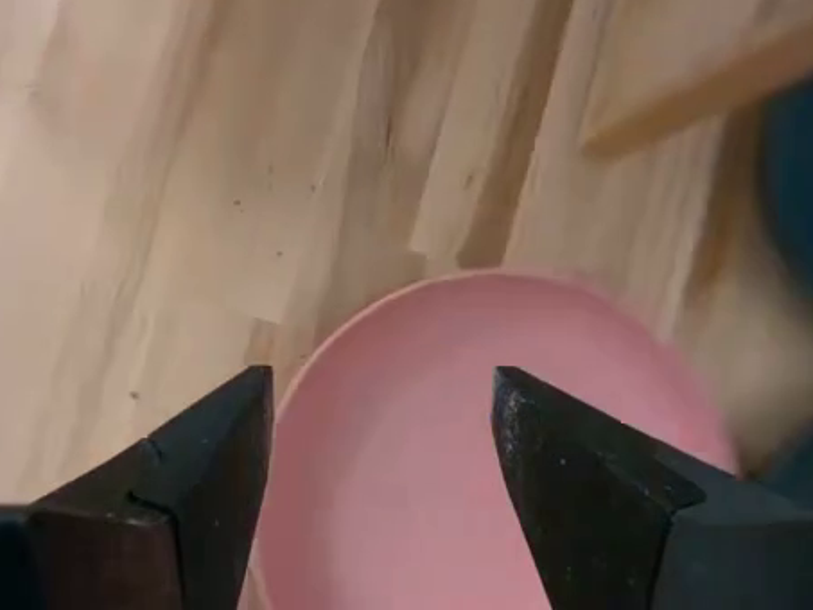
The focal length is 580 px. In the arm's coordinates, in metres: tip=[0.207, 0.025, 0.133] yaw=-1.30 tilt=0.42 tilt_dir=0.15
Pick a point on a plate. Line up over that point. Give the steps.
Plate: at (480, 323)
Where the gripper would land: (345, 359)
Offset right in the image ≈ 0.062 m
Offset up in the image ≈ 0.015 m
Image right, in the arm's axes = (cos(yaw), sin(yaw)) = (cos(-1.30), sin(-1.30)) = (0.267, -0.964)
Image up, in the arm's axes = (-sin(yaw), cos(yaw)) = (0.964, 0.267)
Move = offset right × image right + offset up × image up = 0.062 × (0.267, -0.964) + 0.015 × (0.964, 0.267) = (0.031, -0.056) m
Goal = tip + move = (0.207, 0.025) + (0.031, -0.056) = (0.238, -0.031) m
Distance to move = √(0.031² + (-0.056)²) = 0.064 m
Lined up already (within 0.02 m)? 0.064 ≥ 0.02, so no
